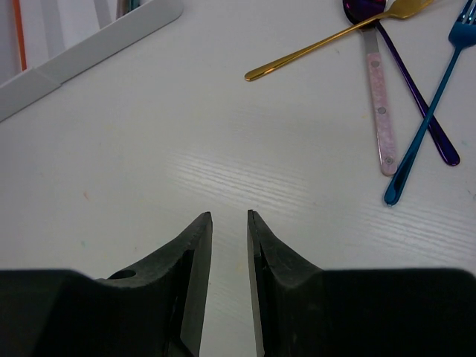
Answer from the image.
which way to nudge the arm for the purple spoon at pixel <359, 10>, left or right right
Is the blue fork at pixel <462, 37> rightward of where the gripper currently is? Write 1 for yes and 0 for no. 1
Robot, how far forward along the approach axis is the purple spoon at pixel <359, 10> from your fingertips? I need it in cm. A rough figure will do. 23 cm
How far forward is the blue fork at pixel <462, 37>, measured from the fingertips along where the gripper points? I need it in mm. 184 mm
